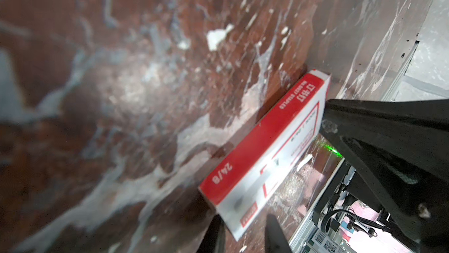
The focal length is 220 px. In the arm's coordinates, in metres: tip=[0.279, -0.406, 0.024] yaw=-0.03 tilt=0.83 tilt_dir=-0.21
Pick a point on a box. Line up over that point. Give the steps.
Box: at (238, 188)
Spot straight below the gripper: (241, 228)
Error right in the image ≈ -0.001 m
Error up in the image ≈ 0.025 m
Image right, in the arm's axes = (cos(yaw), sin(yaw)) = (cos(-0.03), sin(-0.03)) = (1.000, -0.030)
Image up, in the arm's axes = (-sin(yaw), cos(yaw)) = (0.030, 1.000)
Move = error right × image right + error up × image up = -0.001 × (1.000, -0.030) + 0.025 × (0.030, 1.000) = (0.000, 0.025) m
Target = tip + move = (0.279, -0.406) + (0.000, 0.025) = (0.279, -0.381) m
Distance to move = √(0.000² + 0.025²) = 0.025 m
Lined up already (within 0.02 m)? 0.025 ≥ 0.02, so no
